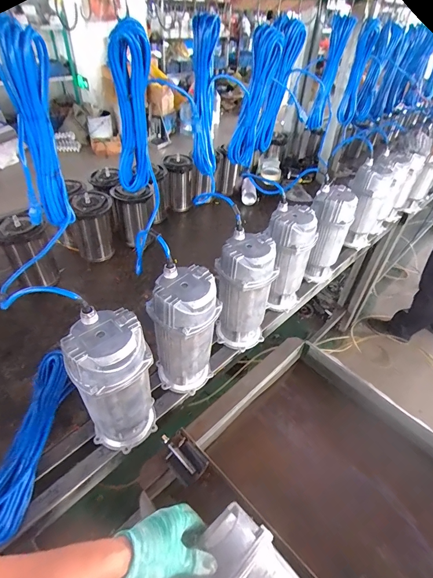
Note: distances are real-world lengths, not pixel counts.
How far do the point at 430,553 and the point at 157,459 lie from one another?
613mm

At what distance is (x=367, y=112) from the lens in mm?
1573

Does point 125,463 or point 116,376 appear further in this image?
point 125,463

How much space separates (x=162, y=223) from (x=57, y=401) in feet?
2.828

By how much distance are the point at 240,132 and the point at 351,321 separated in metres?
1.404

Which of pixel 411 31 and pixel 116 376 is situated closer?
pixel 116 376

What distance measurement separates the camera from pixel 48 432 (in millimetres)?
703

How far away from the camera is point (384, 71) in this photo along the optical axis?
4.911 ft

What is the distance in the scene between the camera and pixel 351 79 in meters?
1.403

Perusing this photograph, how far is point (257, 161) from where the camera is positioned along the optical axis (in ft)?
5.278

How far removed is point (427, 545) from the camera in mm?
705

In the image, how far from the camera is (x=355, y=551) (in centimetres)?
73.3

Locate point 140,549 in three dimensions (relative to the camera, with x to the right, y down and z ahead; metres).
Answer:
(-0.098, 0.336, 0.424)

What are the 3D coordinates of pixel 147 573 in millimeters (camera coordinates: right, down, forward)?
(-88, 363, 420)

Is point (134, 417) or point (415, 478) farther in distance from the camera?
point (415, 478)

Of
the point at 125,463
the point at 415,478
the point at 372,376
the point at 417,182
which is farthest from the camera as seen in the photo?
the point at 372,376

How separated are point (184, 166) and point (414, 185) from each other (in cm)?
99.0

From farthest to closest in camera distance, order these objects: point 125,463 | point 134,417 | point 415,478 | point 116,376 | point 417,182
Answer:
point 417,182 → point 125,463 → point 415,478 → point 134,417 → point 116,376

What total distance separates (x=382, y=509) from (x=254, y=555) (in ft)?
1.499

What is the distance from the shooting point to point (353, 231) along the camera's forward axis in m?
1.252

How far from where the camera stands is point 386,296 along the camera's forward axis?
2384mm

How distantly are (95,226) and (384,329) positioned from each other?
1.789 meters

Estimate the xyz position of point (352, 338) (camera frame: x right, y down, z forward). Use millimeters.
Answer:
(820, 299, 1983)
